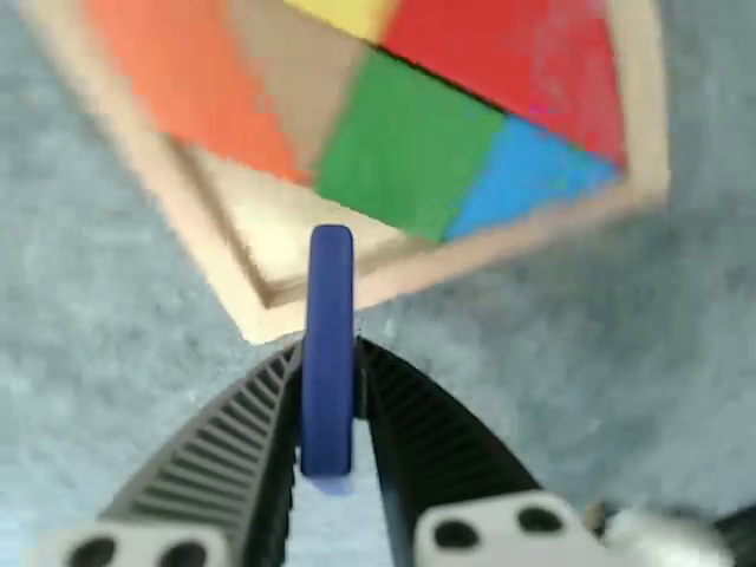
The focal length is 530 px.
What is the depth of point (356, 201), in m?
0.136
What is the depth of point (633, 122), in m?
0.136
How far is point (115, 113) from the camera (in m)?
0.120
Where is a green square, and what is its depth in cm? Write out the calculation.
Pixel: (403, 160)
Opposite edges: (376, 217), (439, 80)
Span in the image = sqrt((439 - 376)^2 + (217 - 80)^2) = 151 px
Physical span: about 3.6 cm
Distance = focal length * physical span / span in the image = 530 * 3.6 / 151 = 12.6 cm
